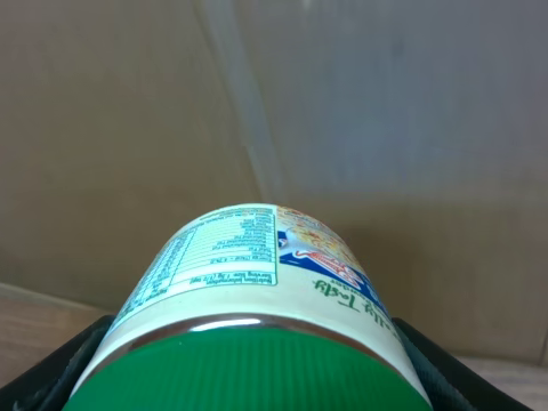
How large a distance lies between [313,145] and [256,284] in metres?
0.122

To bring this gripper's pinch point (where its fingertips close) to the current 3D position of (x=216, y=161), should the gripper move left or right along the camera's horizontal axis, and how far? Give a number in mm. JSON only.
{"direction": "left", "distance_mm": 28}

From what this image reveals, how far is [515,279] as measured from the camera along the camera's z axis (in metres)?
0.188

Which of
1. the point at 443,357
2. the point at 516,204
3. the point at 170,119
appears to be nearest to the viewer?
the point at 443,357

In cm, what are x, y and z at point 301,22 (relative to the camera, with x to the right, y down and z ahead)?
(1.1, -7.4, 15.0)

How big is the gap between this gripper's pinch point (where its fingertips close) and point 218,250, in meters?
0.029

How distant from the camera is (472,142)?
0.157 metres

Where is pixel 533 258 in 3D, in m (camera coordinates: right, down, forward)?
(0.122, 0.025, 0.179)

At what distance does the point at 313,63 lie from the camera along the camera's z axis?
0.158 metres

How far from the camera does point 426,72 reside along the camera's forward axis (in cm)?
14.7

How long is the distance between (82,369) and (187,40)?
0.478 ft

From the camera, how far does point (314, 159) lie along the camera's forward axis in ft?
0.607

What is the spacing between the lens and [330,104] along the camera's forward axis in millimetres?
166

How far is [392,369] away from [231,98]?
0.147 metres

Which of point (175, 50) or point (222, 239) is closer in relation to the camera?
point (222, 239)

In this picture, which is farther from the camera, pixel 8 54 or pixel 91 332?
pixel 8 54

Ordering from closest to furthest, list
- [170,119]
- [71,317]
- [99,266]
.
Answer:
[170,119], [99,266], [71,317]

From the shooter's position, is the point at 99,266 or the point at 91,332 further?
the point at 99,266

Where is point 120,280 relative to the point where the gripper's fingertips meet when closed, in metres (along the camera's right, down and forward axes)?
(-0.129, 0.030, 0.220)

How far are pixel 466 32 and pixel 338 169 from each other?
7.6cm

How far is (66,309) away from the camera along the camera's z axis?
367 millimetres

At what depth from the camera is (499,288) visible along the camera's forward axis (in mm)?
195

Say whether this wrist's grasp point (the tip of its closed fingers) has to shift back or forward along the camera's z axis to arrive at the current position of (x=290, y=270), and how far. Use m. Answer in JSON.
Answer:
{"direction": "back", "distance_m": 0.020}

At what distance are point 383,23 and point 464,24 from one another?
0.028m

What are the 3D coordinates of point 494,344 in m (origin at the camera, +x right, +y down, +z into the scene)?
(0.126, 0.079, 0.216)

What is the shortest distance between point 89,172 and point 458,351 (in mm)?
263

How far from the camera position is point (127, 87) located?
194 mm
